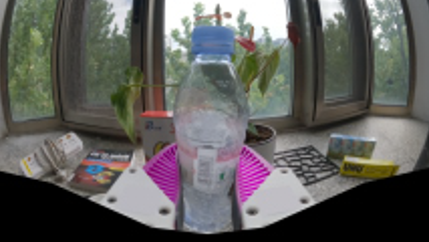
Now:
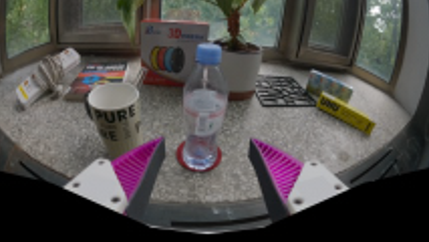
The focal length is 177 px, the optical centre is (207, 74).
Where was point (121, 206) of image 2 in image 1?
on the gripper
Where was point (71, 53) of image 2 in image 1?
[73, 138]
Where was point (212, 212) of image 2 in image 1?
out of view
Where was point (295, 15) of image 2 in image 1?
[305, 76]
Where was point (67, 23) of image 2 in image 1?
[70, 101]
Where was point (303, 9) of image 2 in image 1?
[313, 68]
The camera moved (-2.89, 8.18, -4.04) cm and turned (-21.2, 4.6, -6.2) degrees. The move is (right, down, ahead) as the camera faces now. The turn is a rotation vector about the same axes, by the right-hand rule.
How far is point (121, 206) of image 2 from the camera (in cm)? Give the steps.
Same point in image 1: it moves with the camera, so can't triangulate
Depth by eye ≈ 5.6 cm
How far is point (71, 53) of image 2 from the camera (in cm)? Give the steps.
Same point in image 1: (73, 138)
Lens distortion: too large to triangulate
Depth by eye ≈ 50.5 cm
